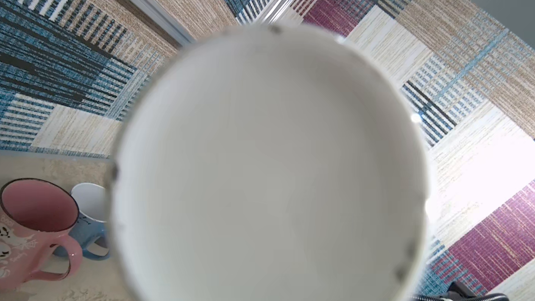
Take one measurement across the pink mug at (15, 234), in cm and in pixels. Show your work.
Actual span ≈ 13.0 cm
Opposite edges: (11, 181), (20, 283)
Span in the image = √((20 − 11)² + (283 − 181)²) = 102 px
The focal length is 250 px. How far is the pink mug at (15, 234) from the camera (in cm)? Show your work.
Distance = focal length × actual span ÷ span in the image = 250 × 13.0 ÷ 102 = 31.9 cm
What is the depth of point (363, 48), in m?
0.706
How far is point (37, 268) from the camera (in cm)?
35.3
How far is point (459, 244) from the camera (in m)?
0.645
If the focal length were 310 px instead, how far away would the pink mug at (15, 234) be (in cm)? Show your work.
Distance = focal length × actual span ÷ span in the image = 310 × 13.0 ÷ 102 = 39.5 cm
